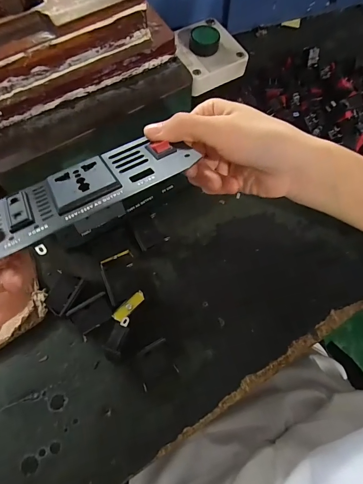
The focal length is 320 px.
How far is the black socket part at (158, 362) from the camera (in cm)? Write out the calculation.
Endpoints: (158, 339), (171, 381)
True size ≈ 3.6 cm
Apparent size = √((171 − 158)² + (381 − 339)²) = 44 px
Distance from the camera = focal length × true size / apparent size = 320 × 3.6 / 44 = 26.2 cm
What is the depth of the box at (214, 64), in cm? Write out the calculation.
Endpoints: (199, 21), (222, 84)
True size ≈ 6.6 cm
Apparent size = √((222 − 199)² + (84 − 21)²) = 67 px
Distance from the camera = focal length × true size / apparent size = 320 × 6.6 / 67 = 31.5 cm
